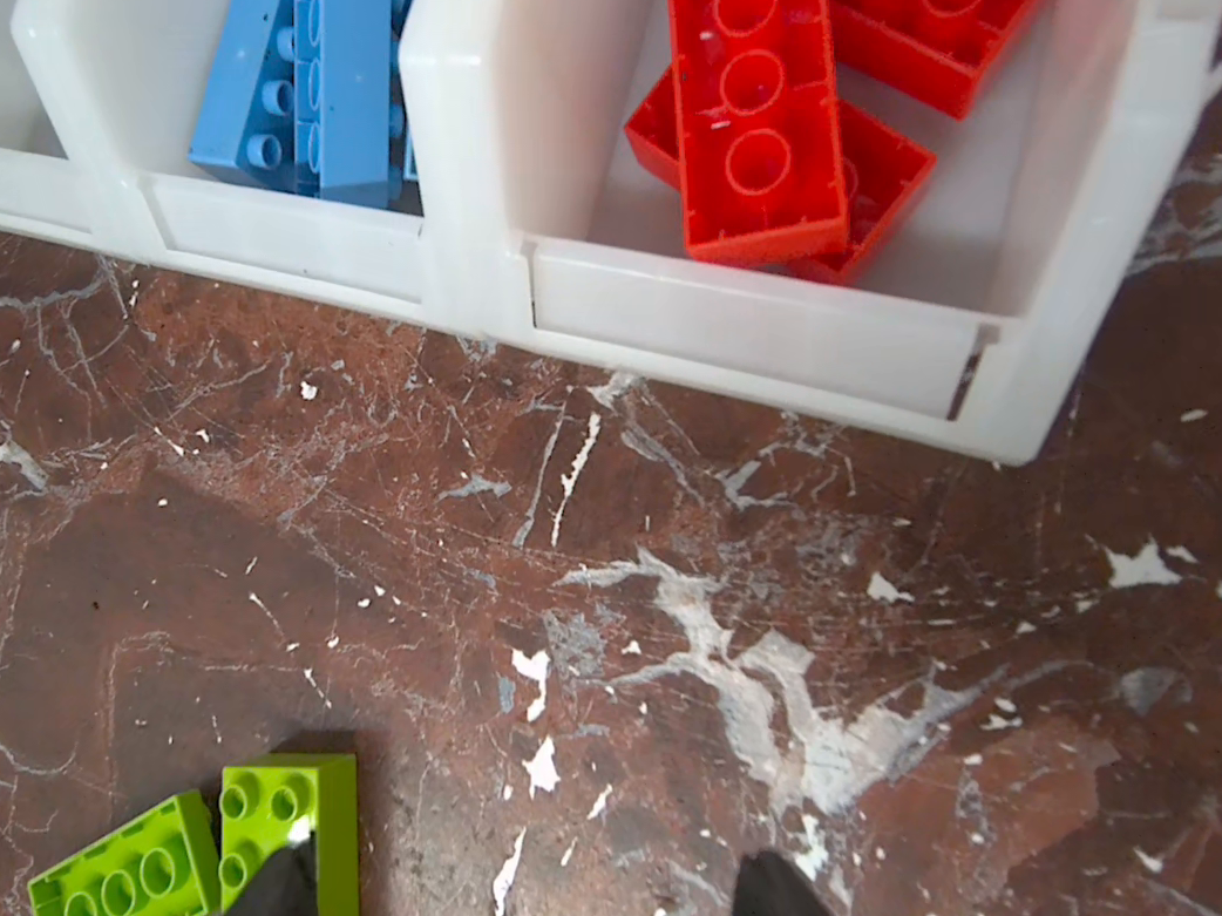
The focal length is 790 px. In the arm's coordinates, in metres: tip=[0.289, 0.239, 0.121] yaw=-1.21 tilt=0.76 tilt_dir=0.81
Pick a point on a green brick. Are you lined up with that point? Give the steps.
Green brick: at (124, 894)
Spot straight below the gripper: (680, 739)
Gap right in the picture ≈ -0.169 m
Gap up in the picture ≈ -0.049 m
Picture right, in the arm's axes = (cos(yaw), sin(yaw)) = (cos(-1.21), sin(-1.21)) = (0.353, -0.936)
Picture up, in the arm's axes = (-sin(yaw), cos(yaw)) = (0.936, 0.353)
Move = gap right · picture right + gap up · picture up = -0.169 · (0.353, -0.936) + (-0.049) · (0.936, 0.353) = (-0.106, 0.141) m
Target = tip + move = (0.289, 0.239) + (-0.106, 0.141) = (0.183, 0.380) m
Length of the move = √((-0.106)² + 0.141²) = 0.176 m
Lined up (within 0.02 m)? 0.176 ≥ 0.02, so no
